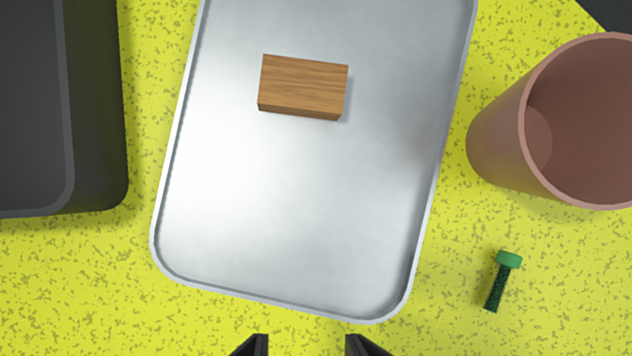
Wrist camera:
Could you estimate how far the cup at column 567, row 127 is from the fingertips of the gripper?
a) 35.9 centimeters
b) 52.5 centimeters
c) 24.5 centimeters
c

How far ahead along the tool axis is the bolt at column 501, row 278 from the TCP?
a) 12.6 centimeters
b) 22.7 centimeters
a

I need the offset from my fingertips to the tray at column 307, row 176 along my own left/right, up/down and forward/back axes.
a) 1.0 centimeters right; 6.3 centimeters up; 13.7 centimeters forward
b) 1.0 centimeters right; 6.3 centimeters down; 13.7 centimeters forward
a

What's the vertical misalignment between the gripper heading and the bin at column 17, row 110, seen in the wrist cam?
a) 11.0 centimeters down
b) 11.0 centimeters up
b

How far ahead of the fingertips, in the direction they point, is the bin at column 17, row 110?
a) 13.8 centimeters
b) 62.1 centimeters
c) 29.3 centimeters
a

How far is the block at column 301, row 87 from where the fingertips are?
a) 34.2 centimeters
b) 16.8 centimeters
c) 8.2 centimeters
b

